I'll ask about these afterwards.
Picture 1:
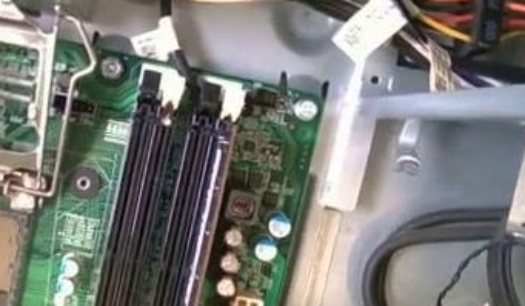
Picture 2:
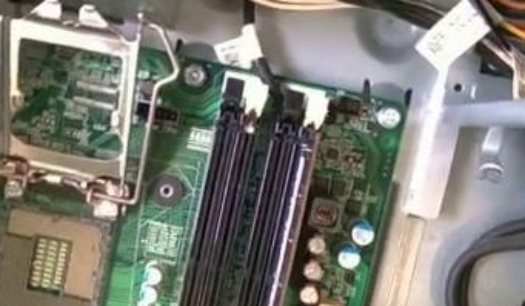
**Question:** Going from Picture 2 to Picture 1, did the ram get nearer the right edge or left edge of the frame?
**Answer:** left edge

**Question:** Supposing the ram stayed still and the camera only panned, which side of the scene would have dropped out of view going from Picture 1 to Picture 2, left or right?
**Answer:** right

